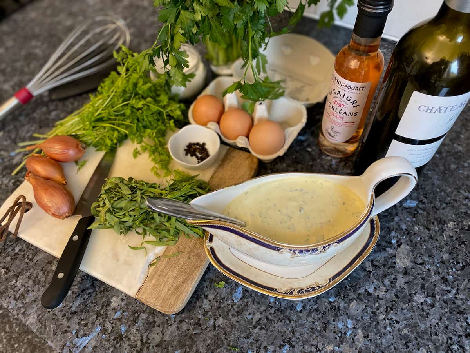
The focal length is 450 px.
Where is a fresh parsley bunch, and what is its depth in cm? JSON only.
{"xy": [126, 112], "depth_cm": 53.8}
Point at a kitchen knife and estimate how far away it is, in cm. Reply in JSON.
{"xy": [77, 237], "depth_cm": 45.8}
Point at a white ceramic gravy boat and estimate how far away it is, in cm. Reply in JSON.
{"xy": [317, 249], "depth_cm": 38.4}
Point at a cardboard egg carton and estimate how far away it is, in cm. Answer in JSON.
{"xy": [261, 112], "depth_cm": 52.7}
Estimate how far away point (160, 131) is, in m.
0.546
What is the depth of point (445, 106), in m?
0.389
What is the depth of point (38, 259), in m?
0.481
